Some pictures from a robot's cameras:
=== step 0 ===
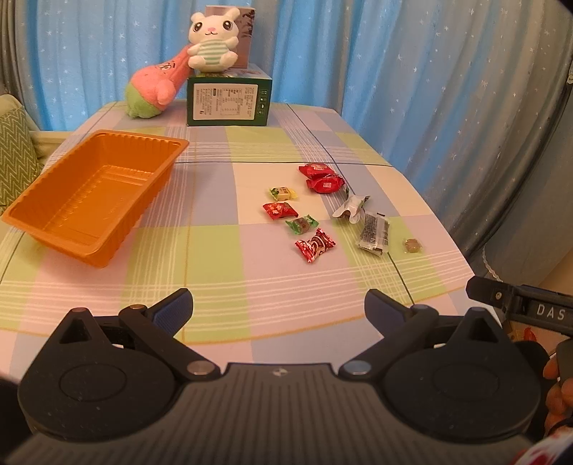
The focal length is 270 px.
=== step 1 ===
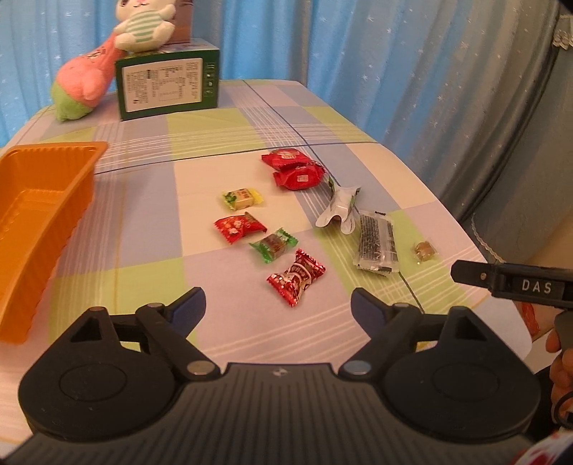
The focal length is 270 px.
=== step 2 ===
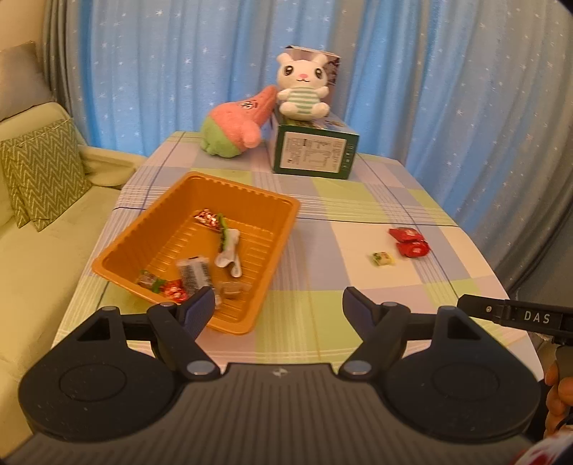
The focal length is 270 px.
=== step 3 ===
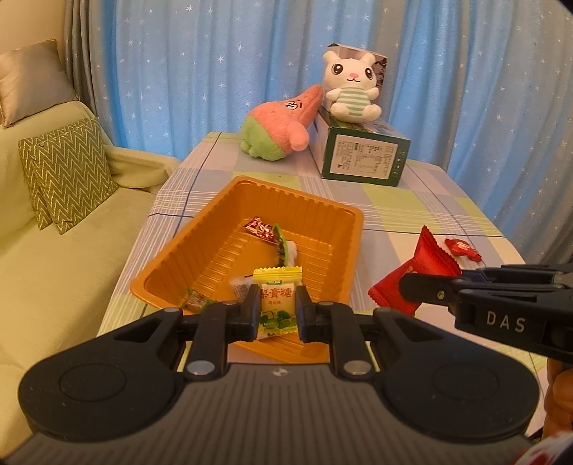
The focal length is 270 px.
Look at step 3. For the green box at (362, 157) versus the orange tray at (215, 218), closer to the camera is the orange tray.
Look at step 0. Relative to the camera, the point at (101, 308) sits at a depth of 24.7 cm.
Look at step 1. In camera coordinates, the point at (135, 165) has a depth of 34.2 cm.
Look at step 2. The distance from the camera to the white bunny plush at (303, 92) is 57.5 cm.
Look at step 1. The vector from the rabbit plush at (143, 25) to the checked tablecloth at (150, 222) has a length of 38.8 cm.
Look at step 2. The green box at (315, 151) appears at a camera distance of 63.0 cm.
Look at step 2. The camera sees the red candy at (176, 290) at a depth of 32.1 cm.
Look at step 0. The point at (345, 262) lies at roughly 36.1 cm from the camera.
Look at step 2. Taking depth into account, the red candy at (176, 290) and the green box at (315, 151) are 46.4 cm apart.
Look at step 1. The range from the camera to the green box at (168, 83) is 42.3 cm.
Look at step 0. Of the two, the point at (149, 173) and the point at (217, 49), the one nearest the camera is the point at (149, 173).
